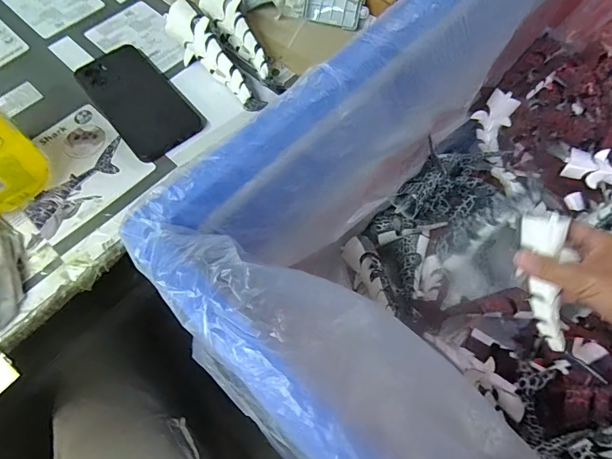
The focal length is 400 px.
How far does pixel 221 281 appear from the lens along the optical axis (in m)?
0.243

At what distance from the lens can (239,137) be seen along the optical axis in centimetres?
28.0

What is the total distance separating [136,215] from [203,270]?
66 millimetres

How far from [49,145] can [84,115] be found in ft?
0.158

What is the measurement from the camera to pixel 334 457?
0.641 feet

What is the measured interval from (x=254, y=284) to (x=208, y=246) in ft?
0.129

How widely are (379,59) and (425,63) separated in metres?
0.075

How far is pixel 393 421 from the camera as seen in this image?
0.204 m

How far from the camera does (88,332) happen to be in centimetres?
100.9

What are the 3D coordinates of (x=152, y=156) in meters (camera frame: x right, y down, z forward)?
(-0.156, -0.074, 0.403)

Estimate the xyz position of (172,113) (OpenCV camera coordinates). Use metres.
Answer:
(-0.143, -0.123, 0.422)

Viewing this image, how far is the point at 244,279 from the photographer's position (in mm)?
244

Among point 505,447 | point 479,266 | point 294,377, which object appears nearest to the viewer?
point 294,377

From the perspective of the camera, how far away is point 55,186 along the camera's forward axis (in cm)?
39.5

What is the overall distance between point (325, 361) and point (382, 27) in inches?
10.83

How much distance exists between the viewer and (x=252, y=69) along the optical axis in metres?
0.451

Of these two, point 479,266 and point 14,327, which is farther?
point 479,266

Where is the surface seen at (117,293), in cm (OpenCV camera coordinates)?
(-47.6, 16.0, 100.9)

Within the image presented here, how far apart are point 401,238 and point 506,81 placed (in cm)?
39.6

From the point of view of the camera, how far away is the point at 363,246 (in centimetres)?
56.2

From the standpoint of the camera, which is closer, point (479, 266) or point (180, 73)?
point (180, 73)

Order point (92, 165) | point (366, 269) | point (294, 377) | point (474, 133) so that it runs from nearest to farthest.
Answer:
point (294, 377) → point (92, 165) → point (366, 269) → point (474, 133)

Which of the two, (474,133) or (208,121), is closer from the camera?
(208,121)
